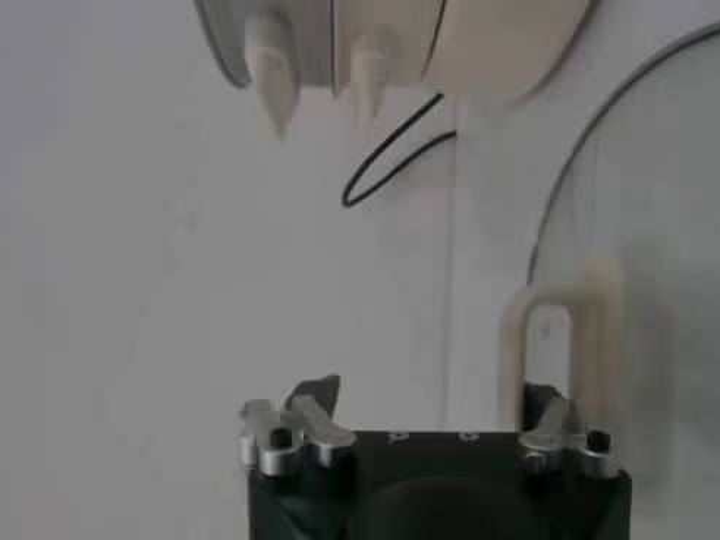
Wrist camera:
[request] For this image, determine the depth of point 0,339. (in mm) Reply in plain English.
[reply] The distance from the camera to point 0,339 is 535 mm.
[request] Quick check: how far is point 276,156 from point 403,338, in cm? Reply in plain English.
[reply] Point 276,156 and point 403,338 are 25.7 cm apart.
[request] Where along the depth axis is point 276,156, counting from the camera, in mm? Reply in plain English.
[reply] The estimated depth of point 276,156 from the camera is 560 mm.
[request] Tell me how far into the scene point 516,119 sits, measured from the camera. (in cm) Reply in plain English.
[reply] Measured from the camera, point 516,119 is 39.5 cm away.
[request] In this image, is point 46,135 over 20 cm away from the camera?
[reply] Yes.
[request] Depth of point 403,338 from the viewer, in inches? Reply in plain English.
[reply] Measured from the camera, point 403,338 is 22.8 in away.
